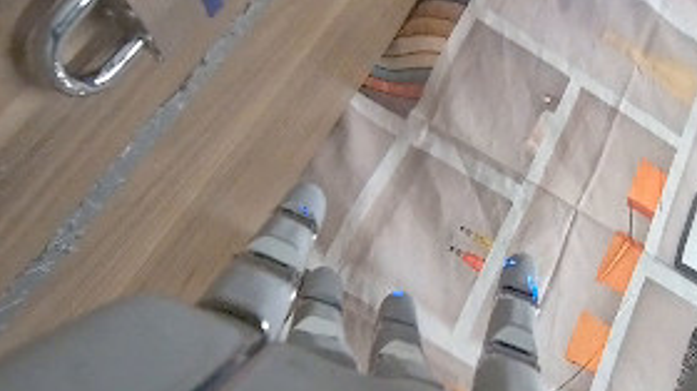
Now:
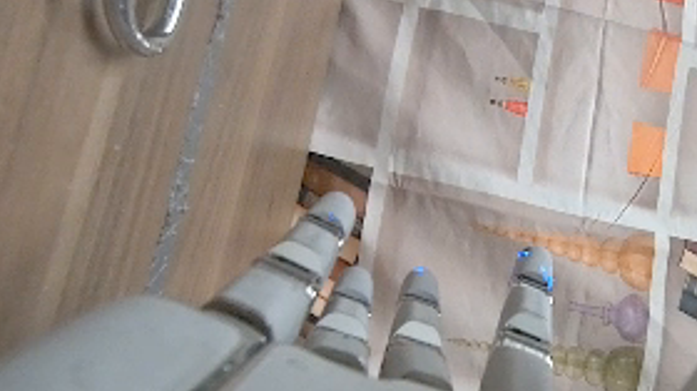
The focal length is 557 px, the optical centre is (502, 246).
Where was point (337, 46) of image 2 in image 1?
[321, 152]
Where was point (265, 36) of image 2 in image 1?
[235, 119]
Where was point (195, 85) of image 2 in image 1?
[131, 139]
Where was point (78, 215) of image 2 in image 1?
out of view
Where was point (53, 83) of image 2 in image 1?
out of view
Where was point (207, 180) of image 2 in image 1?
[114, 230]
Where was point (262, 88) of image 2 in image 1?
[216, 164]
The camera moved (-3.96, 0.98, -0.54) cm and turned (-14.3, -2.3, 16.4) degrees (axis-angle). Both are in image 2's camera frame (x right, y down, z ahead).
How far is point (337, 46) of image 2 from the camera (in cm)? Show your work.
Match in image 1: (321, 152)
Lens distortion: small, but non-square pixels can throw off triangulation
Depth by eye ≈ 57.8 cm
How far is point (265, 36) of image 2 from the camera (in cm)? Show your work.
Match in image 1: (235, 119)
Lens distortion: small, but non-square pixels can throw off triangulation
Depth by eye ≈ 37.1 cm
